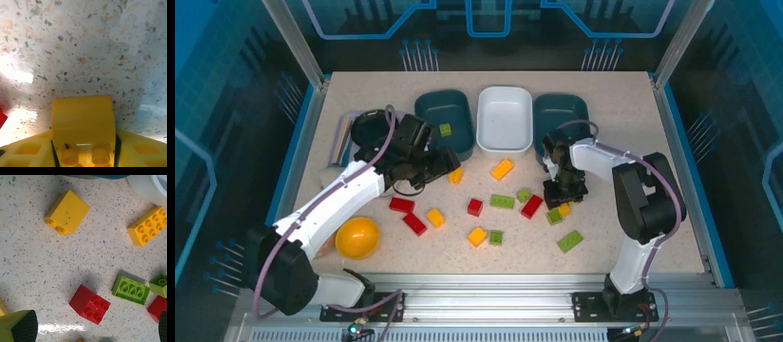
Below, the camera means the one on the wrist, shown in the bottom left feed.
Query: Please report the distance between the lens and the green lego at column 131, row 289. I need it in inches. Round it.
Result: 12 inches
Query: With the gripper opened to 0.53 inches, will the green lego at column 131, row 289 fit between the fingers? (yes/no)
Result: no
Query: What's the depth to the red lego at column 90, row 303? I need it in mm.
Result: 225 millimetres
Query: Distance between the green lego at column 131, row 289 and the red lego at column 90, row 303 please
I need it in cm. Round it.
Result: 9 centimetres
